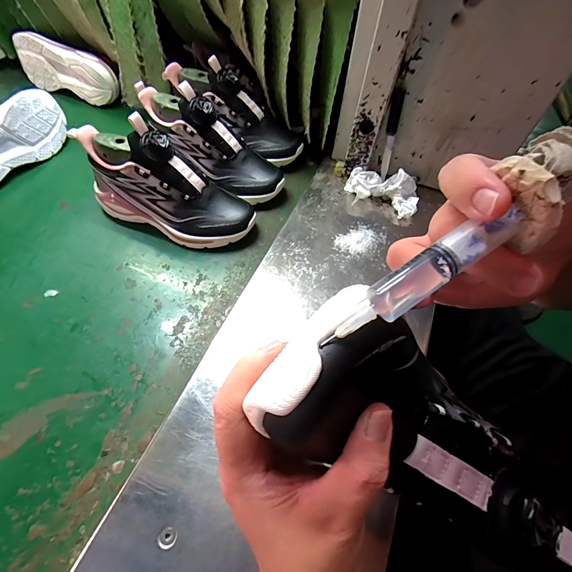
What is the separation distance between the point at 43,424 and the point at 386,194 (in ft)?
1.810

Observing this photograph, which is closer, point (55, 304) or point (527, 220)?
point (527, 220)

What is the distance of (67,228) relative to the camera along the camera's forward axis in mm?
510

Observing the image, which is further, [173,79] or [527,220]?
[173,79]

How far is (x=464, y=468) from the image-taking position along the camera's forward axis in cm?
17.1

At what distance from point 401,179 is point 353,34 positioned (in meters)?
0.209

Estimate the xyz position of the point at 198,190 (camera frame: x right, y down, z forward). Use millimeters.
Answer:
(-126, -138, 473)

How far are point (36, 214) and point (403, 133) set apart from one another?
0.602 m

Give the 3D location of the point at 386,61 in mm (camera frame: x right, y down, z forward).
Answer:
(129, -289, 421)

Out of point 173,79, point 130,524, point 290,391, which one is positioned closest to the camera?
point 290,391

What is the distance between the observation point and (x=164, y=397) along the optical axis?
37.3 centimetres

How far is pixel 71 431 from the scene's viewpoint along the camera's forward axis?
1.134ft

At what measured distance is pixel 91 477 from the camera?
12.70 inches

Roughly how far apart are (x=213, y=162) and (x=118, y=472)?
1.452 feet

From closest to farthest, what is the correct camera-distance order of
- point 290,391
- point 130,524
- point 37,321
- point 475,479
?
point 290,391, point 475,479, point 130,524, point 37,321

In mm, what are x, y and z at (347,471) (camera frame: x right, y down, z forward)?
(27, 81, 143)

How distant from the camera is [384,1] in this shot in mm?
365

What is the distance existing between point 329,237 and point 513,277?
0.354 meters

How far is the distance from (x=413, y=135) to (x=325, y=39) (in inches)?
7.62

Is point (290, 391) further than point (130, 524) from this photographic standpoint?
No

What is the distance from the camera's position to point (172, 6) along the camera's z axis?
21.55 inches

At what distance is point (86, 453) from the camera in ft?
1.098

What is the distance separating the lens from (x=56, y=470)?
1.066 ft
